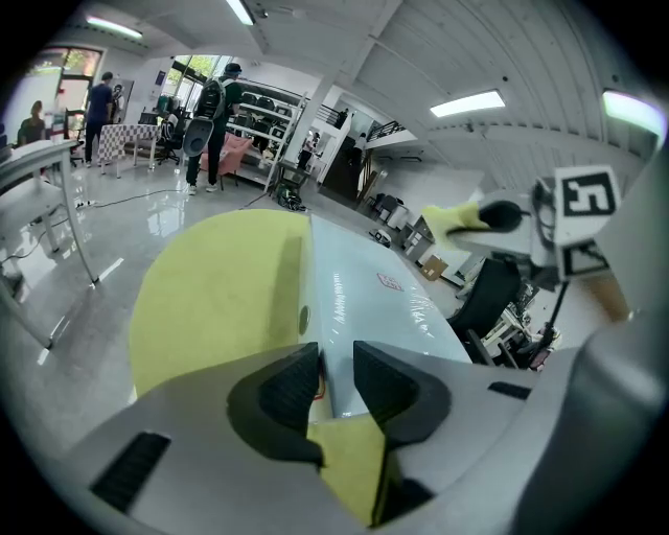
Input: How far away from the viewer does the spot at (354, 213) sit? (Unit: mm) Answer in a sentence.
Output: The distance between the lens and the spot at (354, 213) is 3829 mm.
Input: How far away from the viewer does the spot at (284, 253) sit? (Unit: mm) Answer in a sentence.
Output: The distance between the lens and the spot at (284, 253) is 264 mm.
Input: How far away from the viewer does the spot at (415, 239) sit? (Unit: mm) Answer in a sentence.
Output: The distance between the lens and the spot at (415, 239) is 3462 mm.
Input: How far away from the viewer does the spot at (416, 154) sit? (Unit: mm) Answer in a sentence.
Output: The distance between the lens and the spot at (416, 154) is 4016 mm.
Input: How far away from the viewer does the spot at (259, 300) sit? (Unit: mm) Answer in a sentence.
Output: The distance between the lens and the spot at (259, 300) is 172 mm.
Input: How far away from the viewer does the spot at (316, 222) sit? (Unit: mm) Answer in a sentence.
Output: The distance between the lens and the spot at (316, 222) is 291 mm.
